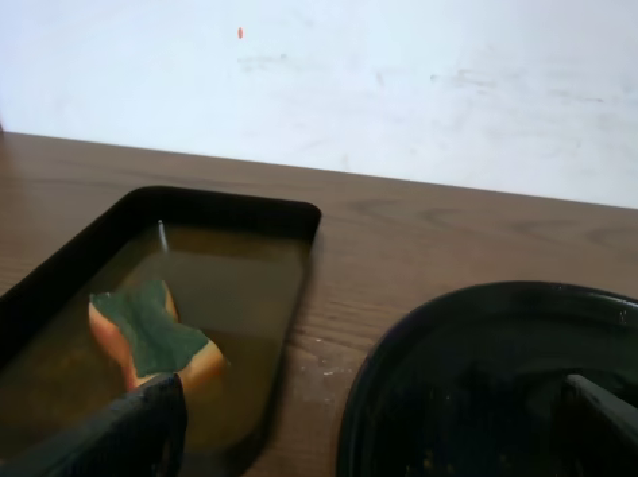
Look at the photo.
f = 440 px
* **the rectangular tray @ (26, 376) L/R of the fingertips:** Left.
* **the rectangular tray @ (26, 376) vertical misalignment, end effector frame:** Down: 12.5 cm.
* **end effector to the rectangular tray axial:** 13.9 cm.
